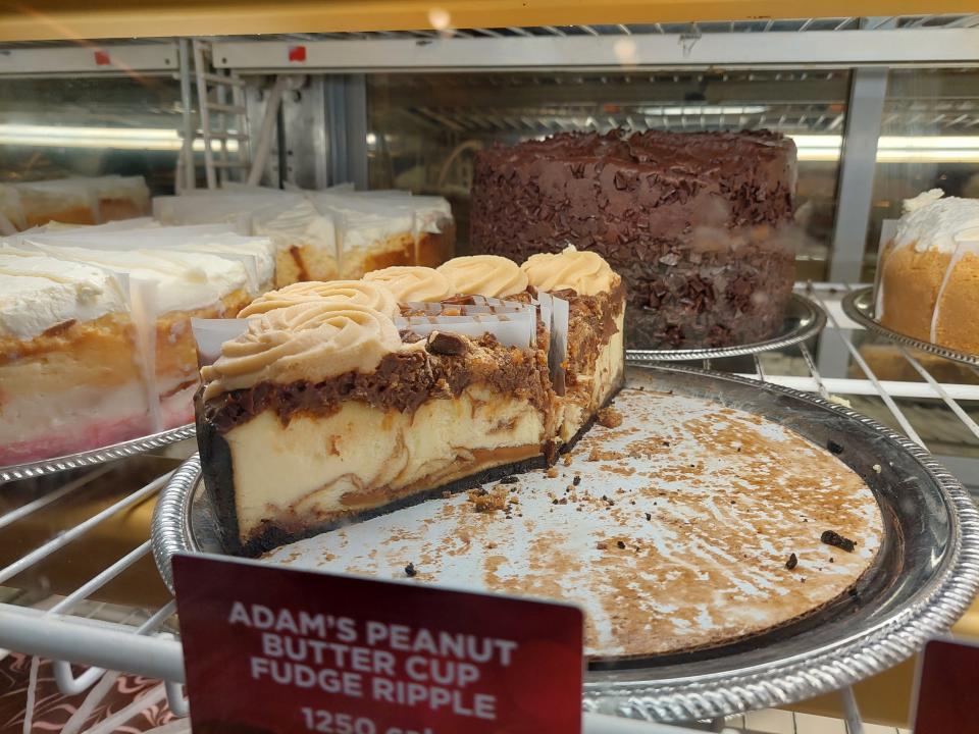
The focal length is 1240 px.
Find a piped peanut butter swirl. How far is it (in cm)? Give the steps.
Pixel: (303, 347)
Opposite edges: (201, 371), (393, 324)
Size in the image = √((393 − 201)² + (371 − 324)²) = 198 px
True size ≈ 7.0 cm
Distance = focal length × true size ÷ size in the image = 1240 × 7.0 ÷ 198 = 43.8 cm
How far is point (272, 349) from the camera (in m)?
0.429
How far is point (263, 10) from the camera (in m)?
0.413
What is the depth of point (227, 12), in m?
0.412
